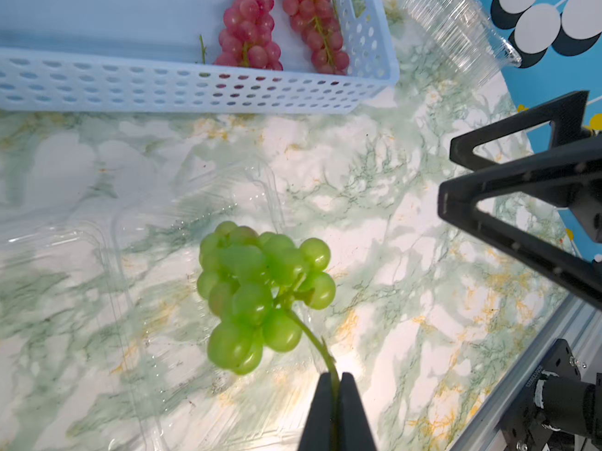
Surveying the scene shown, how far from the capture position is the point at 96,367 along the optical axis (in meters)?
0.246

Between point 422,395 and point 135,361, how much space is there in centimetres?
30.0

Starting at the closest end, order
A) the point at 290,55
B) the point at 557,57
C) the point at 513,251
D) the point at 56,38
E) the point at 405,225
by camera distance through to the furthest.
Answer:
1. the point at 513,251
2. the point at 56,38
3. the point at 290,55
4. the point at 405,225
5. the point at 557,57

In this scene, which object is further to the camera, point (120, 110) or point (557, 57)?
point (557, 57)

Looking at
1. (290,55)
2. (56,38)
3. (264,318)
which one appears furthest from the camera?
(290,55)

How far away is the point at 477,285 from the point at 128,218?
1.421 feet

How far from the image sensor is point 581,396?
1.223ft

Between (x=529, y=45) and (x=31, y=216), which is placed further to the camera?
(x=529, y=45)

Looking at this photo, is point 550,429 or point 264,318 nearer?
point 264,318

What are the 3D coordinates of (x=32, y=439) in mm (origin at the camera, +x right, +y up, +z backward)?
(-175, -131, -227)

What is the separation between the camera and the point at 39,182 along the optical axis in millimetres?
251

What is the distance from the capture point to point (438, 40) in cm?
48.6

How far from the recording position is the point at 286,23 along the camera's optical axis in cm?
36.3

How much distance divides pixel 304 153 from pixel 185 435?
0.871 feet

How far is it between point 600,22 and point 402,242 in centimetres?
51.1

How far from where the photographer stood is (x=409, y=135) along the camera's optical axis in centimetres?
42.0

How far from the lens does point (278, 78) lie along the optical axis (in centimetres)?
26.6

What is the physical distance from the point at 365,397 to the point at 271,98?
11.85 inches

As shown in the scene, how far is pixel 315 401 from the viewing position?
81 millimetres

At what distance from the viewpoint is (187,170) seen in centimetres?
29.4

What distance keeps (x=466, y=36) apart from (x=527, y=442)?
602mm

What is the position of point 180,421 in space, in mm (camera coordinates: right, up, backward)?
(-93, -145, -260)

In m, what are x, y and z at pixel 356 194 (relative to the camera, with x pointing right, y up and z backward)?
(0.069, 0.035, -0.366)
